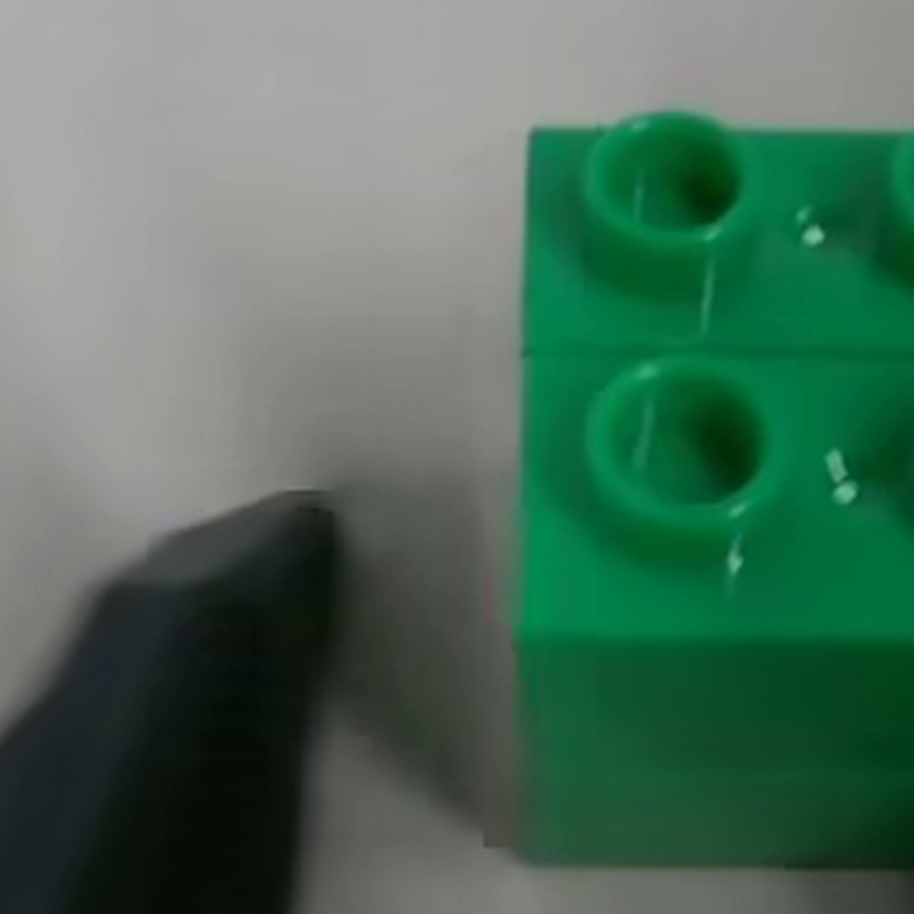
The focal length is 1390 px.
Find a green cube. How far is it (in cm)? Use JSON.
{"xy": [856, 569], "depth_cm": 6.9}
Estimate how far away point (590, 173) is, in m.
0.077
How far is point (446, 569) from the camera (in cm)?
10.7
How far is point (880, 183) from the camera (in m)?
0.082
